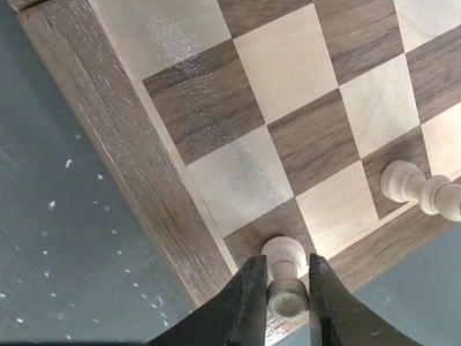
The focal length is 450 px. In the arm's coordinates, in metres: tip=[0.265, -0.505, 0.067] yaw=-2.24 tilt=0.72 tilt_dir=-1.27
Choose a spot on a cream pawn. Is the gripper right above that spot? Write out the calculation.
Cream pawn: at (282, 252)
Going straight down, the gripper lands at: (286, 267)
Gap right in the image ≈ 0.005 m
Gap up in the image ≈ 0.000 m
Image right, in the arm's axes = (cos(yaw), sin(yaw)) = (cos(-2.24), sin(-2.24)) = (-0.620, -0.784)
Image up, in the arm's axes = (-sin(yaw), cos(yaw)) = (0.784, -0.620)
Move = gap right × image right + gap up × image up = 0.005 × (-0.620, -0.784) + 0.000 × (0.784, -0.620) = (-0.003, -0.004) m
Goal = tip + move = (0.265, -0.505) + (-0.003, -0.004) = (0.262, -0.509) m
Length of the move = √((-0.003)² + (-0.004)²) = 0.005 m
Lined up (within 0.02 m)? 0.005 < 0.02, so yes
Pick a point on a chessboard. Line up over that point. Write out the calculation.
Chessboard: at (289, 60)
Going straight down, the gripper lands at: (286, 267)
Gap right in the image ≈ 0.011 m
Gap up in the image ≈ 0.066 m
Image right, in the arm's axes = (cos(yaw), sin(yaw)) = (cos(-2.24), sin(-2.24)) = (-0.620, -0.784)
Image up, in the arm's axes = (-sin(yaw), cos(yaw)) = (0.784, -0.620)
Move = gap right × image right + gap up × image up = 0.011 × (-0.620, -0.784) + 0.066 × (0.784, -0.620) = (0.045, -0.050) m
Goal = tip + move = (0.265, -0.505) + (0.045, -0.050) = (0.310, -0.555) m
Length of the move = √(0.045² + (-0.050)²) = 0.067 m
Already lined up (within 0.02 m)? 0.067 ≥ 0.02, so no
